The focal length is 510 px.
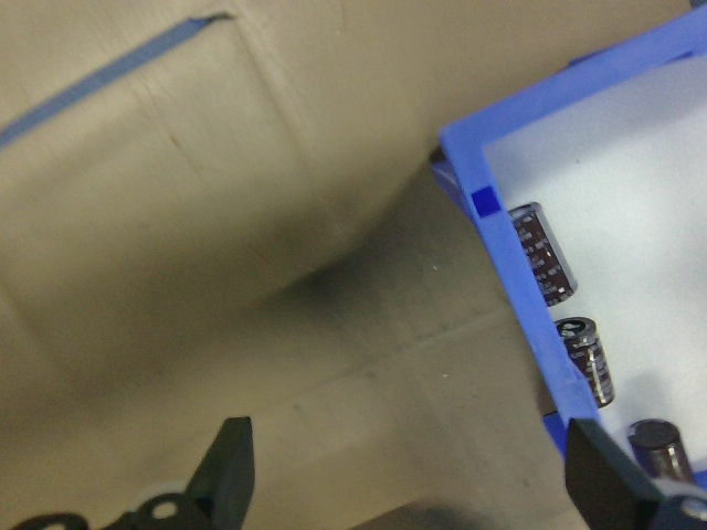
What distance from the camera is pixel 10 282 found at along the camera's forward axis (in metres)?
0.267

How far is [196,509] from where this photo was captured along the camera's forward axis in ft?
0.346

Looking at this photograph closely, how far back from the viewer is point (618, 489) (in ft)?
0.360
